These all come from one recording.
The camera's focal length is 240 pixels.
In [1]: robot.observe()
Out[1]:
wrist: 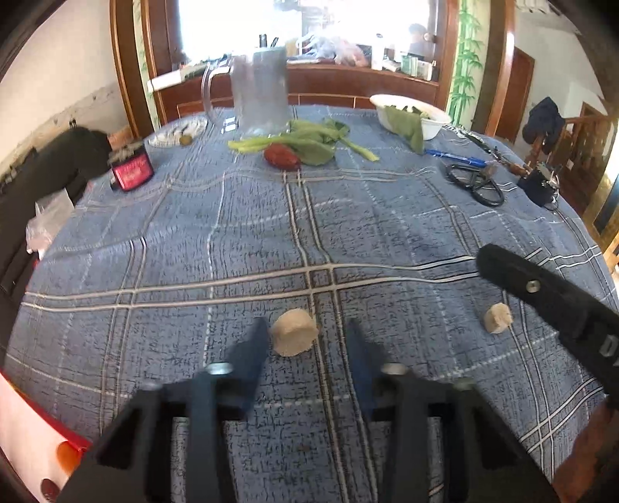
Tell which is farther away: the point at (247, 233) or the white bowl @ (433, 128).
the white bowl @ (433, 128)
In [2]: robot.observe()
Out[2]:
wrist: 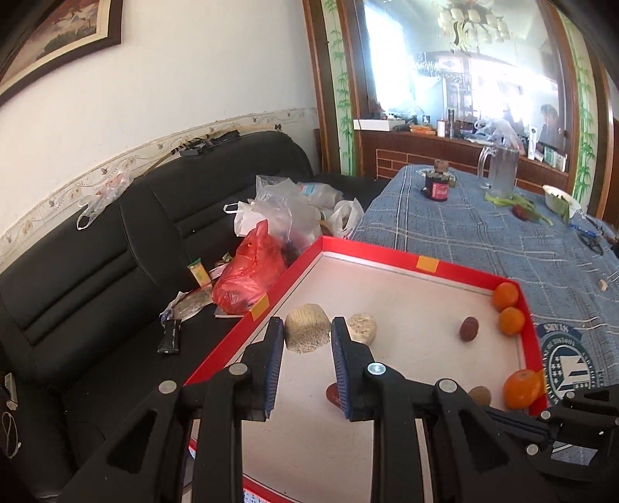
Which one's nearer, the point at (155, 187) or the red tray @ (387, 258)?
the red tray @ (387, 258)
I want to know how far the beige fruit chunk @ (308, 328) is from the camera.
4.7 in
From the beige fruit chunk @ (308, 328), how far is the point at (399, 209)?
14.4 in
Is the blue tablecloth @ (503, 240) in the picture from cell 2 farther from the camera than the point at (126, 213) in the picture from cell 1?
yep
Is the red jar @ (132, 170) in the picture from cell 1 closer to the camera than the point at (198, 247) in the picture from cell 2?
yep
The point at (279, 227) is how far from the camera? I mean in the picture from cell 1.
7.7 in
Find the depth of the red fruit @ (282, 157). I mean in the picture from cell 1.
9.8 in
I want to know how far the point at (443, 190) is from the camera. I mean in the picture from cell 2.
17.5 in
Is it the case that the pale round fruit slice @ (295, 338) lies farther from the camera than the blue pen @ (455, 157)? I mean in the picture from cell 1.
nope
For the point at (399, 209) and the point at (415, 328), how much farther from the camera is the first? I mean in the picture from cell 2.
8.5 in
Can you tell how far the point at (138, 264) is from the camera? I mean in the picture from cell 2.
27.5 in
